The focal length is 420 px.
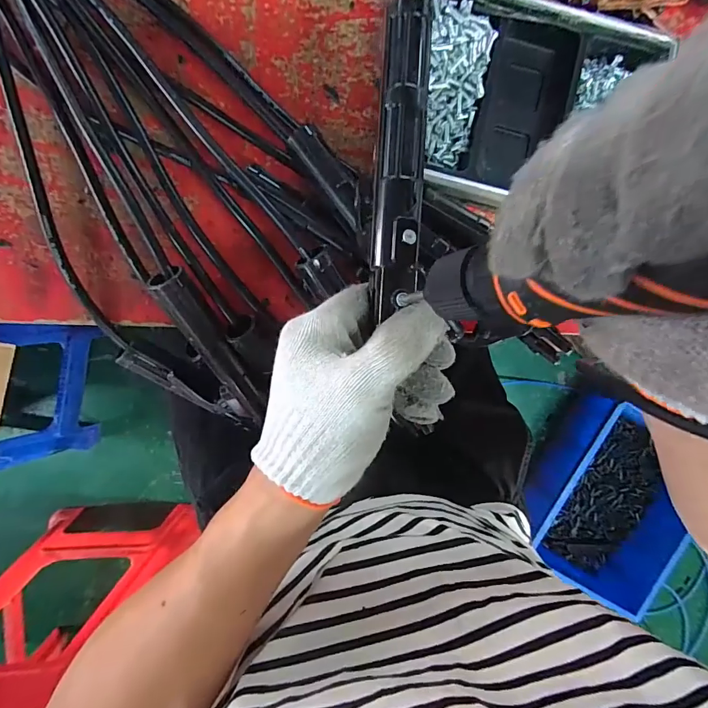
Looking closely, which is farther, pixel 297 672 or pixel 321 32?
pixel 321 32

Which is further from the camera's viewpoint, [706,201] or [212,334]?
[212,334]

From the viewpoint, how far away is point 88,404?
1042 mm

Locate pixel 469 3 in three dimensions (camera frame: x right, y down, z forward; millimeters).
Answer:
(89, -270, 321)

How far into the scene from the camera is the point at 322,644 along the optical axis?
28.0cm

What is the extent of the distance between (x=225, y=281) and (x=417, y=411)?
184 millimetres

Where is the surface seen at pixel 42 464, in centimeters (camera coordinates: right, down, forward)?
(-80.1, 28.4, 108.7)

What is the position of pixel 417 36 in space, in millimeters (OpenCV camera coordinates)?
(38, -186, 244)

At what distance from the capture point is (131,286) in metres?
0.355

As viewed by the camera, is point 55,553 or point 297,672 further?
point 55,553

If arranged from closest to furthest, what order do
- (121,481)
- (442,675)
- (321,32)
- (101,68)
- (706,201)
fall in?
(706,201), (442,675), (101,68), (321,32), (121,481)

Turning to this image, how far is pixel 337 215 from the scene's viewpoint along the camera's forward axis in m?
0.323

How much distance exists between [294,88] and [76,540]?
3.738 ft

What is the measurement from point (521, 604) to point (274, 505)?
0.181 m

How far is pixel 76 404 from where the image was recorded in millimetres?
988

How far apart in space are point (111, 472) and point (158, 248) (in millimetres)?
1098

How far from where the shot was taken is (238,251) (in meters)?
0.369

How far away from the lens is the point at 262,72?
13.66 inches

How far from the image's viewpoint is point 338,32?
1.145 ft

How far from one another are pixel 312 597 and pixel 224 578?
3.52 inches

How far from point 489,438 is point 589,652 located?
24.9cm

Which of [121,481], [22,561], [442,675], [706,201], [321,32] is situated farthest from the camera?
[121,481]

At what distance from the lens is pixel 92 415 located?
41.77 inches
